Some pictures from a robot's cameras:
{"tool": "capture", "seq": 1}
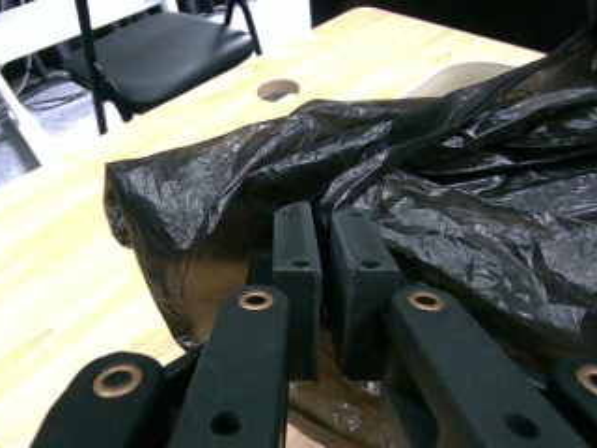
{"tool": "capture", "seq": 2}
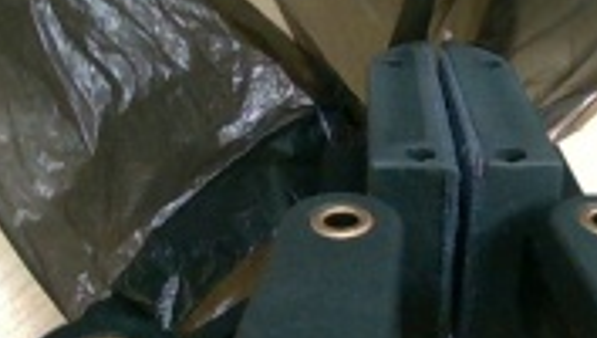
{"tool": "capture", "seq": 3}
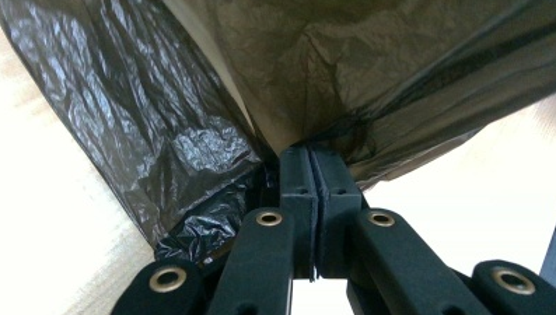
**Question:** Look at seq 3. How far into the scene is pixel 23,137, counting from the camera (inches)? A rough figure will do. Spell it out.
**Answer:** five inches

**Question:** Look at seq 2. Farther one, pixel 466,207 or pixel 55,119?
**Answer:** pixel 55,119

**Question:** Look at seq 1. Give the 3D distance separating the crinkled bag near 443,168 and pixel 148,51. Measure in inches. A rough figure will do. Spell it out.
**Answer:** thirty-nine inches

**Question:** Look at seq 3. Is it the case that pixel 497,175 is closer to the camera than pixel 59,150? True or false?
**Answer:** false

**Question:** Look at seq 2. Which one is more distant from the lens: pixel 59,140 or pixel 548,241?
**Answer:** pixel 59,140

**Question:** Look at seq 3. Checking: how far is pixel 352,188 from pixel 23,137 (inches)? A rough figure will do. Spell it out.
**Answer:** five inches

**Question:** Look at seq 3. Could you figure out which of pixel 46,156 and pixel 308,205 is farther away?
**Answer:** pixel 46,156

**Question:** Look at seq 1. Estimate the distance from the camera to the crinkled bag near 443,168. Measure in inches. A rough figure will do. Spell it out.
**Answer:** five inches

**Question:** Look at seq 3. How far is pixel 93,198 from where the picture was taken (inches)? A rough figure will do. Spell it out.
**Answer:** five inches

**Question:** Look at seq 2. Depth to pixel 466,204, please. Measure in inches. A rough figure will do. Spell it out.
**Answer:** three inches

